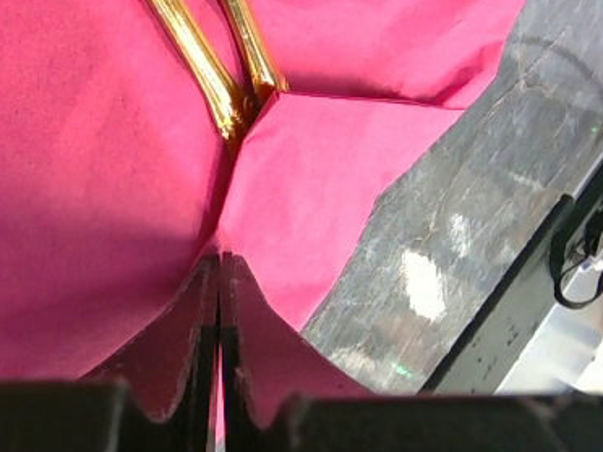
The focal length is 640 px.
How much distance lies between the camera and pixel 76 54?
98 mm

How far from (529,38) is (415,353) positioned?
0.483 feet

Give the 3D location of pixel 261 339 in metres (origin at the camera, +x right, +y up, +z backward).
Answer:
(-0.006, -0.017, -0.096)

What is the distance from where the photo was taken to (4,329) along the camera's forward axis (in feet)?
0.367

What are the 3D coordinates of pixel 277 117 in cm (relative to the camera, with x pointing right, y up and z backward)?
(-0.5, 2.3, -13.4)

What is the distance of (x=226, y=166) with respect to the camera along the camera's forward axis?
137 mm

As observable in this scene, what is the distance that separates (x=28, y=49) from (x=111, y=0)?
0.052ft

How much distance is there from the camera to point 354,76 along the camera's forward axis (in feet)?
0.516

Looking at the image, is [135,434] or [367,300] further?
[367,300]

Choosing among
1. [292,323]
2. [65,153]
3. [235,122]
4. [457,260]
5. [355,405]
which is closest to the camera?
[355,405]

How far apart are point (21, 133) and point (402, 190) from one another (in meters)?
0.144

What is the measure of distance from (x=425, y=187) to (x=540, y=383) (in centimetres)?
44.7

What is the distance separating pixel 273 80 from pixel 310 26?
1.6 cm

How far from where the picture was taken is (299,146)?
0.478 feet

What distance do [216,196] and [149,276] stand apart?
2.3 centimetres

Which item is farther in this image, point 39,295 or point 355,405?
point 39,295

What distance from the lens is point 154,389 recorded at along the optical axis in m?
0.075

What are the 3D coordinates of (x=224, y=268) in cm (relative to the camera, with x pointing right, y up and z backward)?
(-1.7, -0.9, -13.7)

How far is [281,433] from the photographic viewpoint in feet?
0.122

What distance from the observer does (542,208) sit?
36.9 centimetres

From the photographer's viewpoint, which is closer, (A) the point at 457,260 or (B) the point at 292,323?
(B) the point at 292,323

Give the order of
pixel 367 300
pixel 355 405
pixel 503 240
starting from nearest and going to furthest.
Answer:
pixel 355 405 → pixel 367 300 → pixel 503 240

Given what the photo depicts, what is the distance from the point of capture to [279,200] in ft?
0.493
